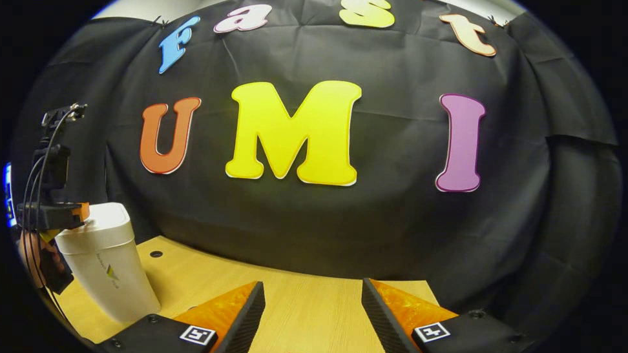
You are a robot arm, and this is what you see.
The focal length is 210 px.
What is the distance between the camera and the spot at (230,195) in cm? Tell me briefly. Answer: The scene depth at the spot at (230,195) is 55.8 centimetres.
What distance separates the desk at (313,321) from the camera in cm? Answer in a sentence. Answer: From the lens, the desk at (313,321) is about 37.5 centimetres away.
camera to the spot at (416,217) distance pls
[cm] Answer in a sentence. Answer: From the viewpoint of this photo, the spot at (416,217) is 48.1 centimetres away.
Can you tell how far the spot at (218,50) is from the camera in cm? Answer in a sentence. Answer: The distance between the lens and the spot at (218,50) is 54.3 centimetres.
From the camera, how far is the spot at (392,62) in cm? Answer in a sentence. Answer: The distance between the lens and the spot at (392,62) is 46.1 centimetres.
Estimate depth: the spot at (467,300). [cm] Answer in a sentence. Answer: Seen from the camera, the spot at (467,300) lies at a depth of 48.3 centimetres.
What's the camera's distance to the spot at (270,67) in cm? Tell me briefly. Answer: The spot at (270,67) sits 51.4 centimetres from the camera.
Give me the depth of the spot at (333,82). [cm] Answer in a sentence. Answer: Looking through the camera, the spot at (333,82) is about 48.2 centimetres away.
